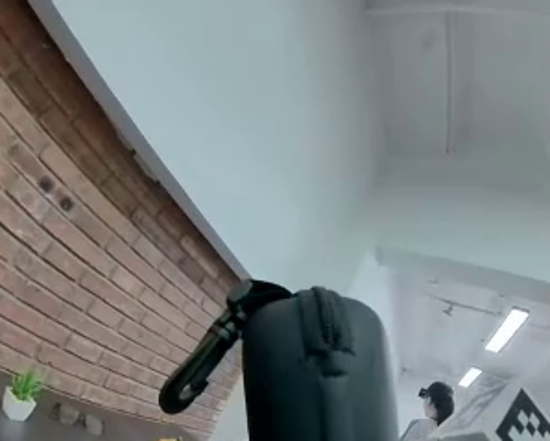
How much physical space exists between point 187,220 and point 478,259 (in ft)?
4.777

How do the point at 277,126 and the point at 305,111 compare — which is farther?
the point at 305,111

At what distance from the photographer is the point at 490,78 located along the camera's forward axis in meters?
1.572

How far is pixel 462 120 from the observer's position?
188.8 cm

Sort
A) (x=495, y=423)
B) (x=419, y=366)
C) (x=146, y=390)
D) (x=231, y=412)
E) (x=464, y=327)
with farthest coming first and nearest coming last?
1. (x=419, y=366)
2. (x=464, y=327)
3. (x=231, y=412)
4. (x=146, y=390)
5. (x=495, y=423)

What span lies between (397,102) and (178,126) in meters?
1.790

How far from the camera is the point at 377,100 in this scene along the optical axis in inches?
75.75

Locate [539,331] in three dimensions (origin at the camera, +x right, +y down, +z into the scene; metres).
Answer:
(3.526, 1.243, 2.485)

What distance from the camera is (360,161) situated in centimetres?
182.6

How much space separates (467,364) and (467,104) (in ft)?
15.154

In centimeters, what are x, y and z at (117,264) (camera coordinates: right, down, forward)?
(-46.8, 10.8, 79.5)

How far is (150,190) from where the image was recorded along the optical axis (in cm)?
87.5

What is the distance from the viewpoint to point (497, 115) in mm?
1688

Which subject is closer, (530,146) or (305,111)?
(305,111)

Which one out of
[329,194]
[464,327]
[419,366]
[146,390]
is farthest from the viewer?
[419,366]

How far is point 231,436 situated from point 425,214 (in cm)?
170.3

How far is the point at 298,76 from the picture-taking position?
118.3 cm

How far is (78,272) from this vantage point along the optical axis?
0.702m

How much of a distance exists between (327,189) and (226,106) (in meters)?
0.751

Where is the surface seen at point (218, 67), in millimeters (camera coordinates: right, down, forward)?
(-178, -471, 868)

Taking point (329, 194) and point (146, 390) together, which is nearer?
point (146, 390)

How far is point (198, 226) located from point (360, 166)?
4.078 ft

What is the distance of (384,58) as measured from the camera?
72.33 inches
